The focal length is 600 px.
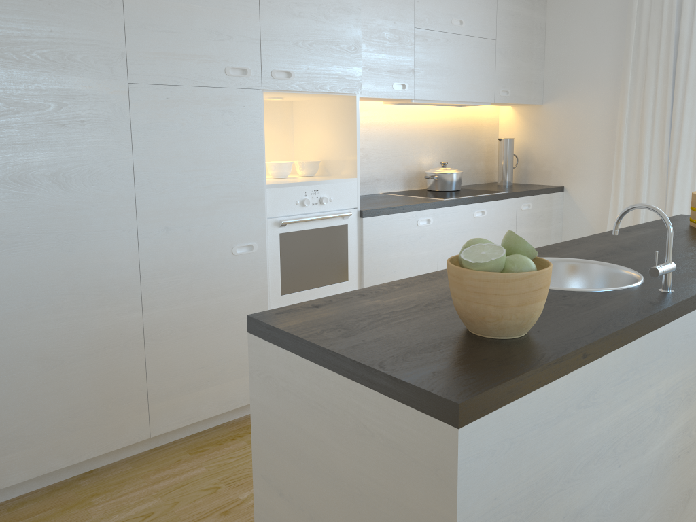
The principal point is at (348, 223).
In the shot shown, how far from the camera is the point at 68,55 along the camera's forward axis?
2155 mm

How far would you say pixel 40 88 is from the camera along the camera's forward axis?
2.11 metres

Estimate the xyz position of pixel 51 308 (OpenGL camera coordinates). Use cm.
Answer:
(-109, -31, -221)

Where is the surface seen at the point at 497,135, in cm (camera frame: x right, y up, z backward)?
(120, 70, -482)

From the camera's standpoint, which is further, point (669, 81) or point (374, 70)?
point (669, 81)

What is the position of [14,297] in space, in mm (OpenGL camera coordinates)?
(-1176, -262, -2123)

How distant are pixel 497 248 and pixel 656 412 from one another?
61 cm

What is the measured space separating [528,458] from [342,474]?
340 mm

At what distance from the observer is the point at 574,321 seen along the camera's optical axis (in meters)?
1.28

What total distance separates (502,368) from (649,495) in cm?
71

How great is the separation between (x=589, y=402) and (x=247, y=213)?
184 centimetres

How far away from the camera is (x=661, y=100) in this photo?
12.5 ft

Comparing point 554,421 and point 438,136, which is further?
point 438,136

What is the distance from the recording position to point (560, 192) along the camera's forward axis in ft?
14.5

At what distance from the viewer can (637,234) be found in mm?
2327

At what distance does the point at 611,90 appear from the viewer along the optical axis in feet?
13.5

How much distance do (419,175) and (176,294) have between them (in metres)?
2.24

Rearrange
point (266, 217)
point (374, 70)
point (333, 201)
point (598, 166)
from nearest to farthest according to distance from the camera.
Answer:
point (266, 217) < point (333, 201) < point (374, 70) < point (598, 166)

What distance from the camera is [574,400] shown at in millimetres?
1125

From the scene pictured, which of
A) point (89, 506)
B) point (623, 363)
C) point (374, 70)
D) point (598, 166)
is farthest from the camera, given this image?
point (598, 166)

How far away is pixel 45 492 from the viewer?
2.31 metres

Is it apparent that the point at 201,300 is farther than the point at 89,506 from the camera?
Yes

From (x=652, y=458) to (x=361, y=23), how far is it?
2576 mm
